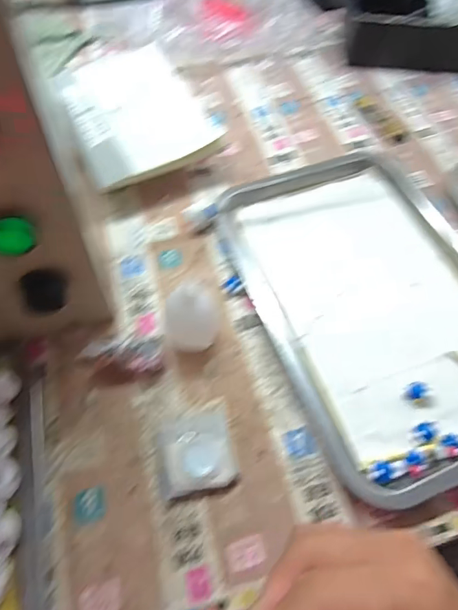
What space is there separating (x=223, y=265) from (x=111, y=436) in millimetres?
176

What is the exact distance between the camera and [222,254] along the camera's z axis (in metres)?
0.42

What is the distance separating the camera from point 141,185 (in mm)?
468

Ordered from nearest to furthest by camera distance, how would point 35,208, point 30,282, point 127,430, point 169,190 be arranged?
point 35,208 < point 30,282 < point 127,430 < point 169,190

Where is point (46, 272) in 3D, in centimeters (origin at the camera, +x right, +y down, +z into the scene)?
(-12.5, -2.3, 30.0)

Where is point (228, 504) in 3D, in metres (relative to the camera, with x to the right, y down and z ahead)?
(-0.001, 0.138, 0.324)

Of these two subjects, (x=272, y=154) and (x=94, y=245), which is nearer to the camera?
(x=94, y=245)

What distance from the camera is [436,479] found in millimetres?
331

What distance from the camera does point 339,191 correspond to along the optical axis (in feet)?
1.52

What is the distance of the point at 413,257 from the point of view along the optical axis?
43.5 cm

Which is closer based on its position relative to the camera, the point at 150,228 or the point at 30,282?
the point at 30,282

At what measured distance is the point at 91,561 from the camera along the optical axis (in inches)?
12.05

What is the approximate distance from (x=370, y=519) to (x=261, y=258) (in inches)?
8.87

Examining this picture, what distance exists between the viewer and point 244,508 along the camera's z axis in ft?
1.06

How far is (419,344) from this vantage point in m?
0.40

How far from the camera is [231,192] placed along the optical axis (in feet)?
1.45

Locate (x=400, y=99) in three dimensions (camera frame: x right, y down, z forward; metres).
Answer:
(0.222, -0.267, 0.552)

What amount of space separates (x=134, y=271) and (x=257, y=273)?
0.12m

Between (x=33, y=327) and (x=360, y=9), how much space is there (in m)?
0.54

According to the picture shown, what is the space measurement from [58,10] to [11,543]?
0.68 m

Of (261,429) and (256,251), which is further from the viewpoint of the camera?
(256,251)

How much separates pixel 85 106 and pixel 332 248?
0.31 metres

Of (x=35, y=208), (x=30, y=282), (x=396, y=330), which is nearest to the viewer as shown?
(x=35, y=208)
